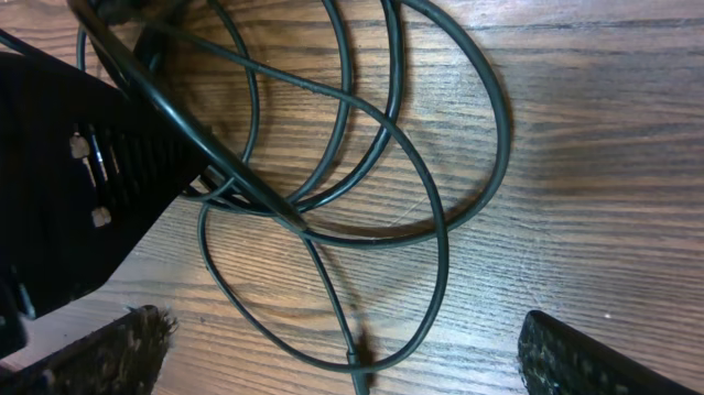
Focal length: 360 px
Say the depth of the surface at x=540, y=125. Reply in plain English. About 4.7 inches.
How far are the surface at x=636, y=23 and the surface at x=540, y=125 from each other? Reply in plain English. About 1.4 inches, straight-line.
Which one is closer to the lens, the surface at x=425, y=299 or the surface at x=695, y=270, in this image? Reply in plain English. The surface at x=695, y=270 is nearer the lens.
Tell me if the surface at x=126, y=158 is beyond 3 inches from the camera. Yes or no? yes
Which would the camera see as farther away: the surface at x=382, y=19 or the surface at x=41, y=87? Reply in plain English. Looks like the surface at x=382, y=19.
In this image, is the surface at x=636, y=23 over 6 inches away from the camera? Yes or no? no
